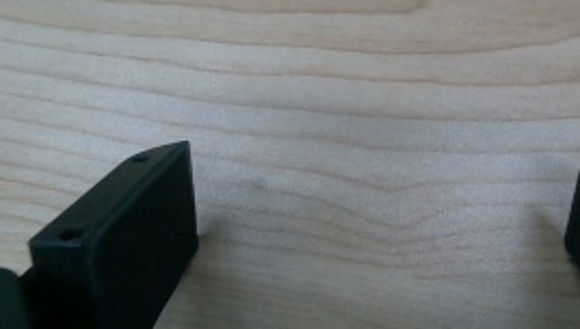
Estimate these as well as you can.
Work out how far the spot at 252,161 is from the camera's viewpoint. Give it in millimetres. Depth: 130 millimetres.
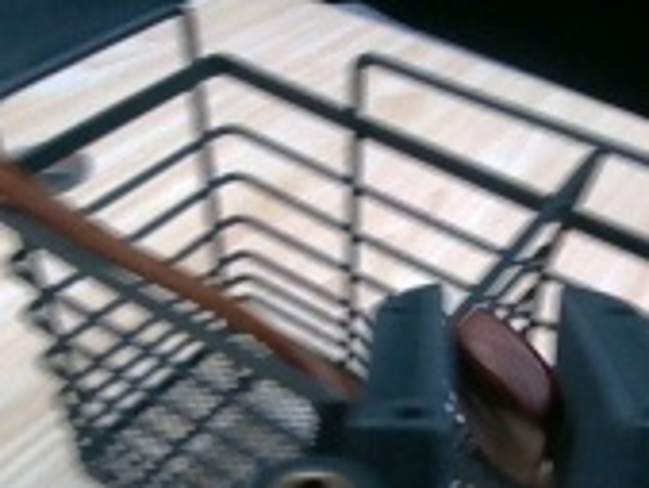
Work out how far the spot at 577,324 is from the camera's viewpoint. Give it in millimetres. Depth: 94 millimetres.
